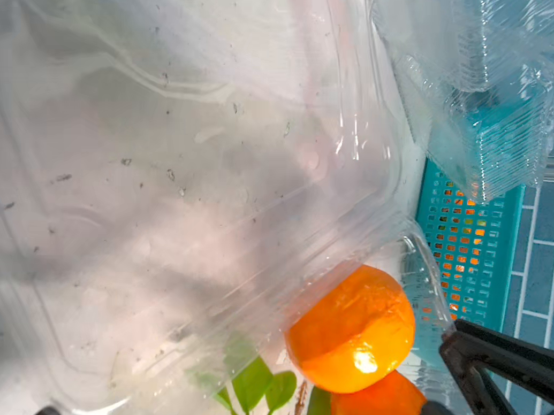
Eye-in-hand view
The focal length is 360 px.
Determine the left-right offset of the fruit at <350, 340> from the fingertips. Report lengths in cm.
Answer: right 4.7 centimeters
Would the hand remain short of the fruit at <350, 340> following a 2 centimeters forward move along its axis?
Answer: yes
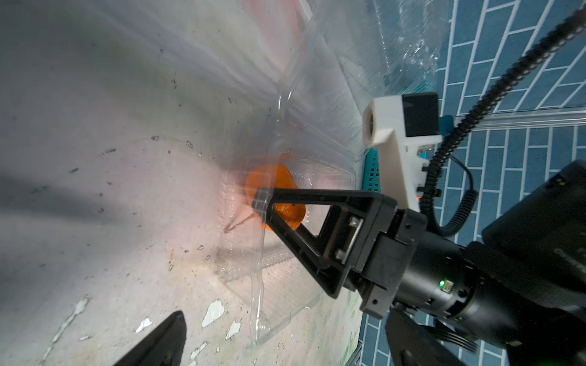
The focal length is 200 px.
Determine the left-right offset of the orange from the fingertips. Report lengths in cm.
Answer: right 0.4 centimeters
Would the hand remain short of the orange following a 20 centimeters forward move along its axis?
Answer: no
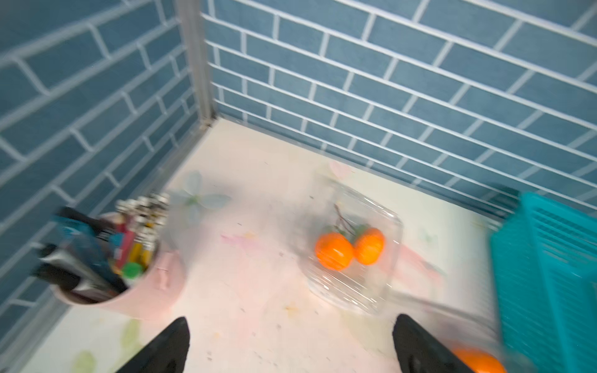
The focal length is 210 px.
Determine the left-right offset of the container at <355, 288> from the fingertips. Report lengths in cm.
Answer: right 10.8 centimeters
Would the hand remain short of the pink pencil cup following a 5 centimeters forward move along its axis?
Answer: yes
